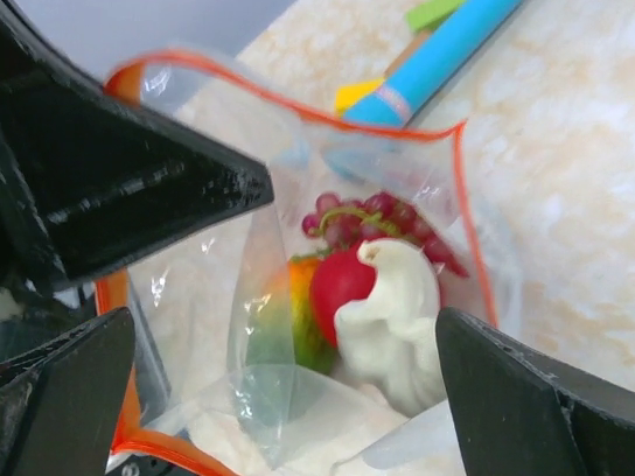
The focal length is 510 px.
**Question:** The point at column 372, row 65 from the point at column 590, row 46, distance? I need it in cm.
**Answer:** I get 17.2 cm.

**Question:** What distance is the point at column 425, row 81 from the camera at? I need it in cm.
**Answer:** Around 39.1 cm.

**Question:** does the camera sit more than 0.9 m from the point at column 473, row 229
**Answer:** No

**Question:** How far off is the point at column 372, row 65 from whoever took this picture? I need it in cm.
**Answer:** The depth is 46.0 cm.

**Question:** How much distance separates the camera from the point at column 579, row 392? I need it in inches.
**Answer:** It's roughly 3.4 in from the lens.

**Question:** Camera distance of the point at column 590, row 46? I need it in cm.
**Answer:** 37.3 cm from the camera.

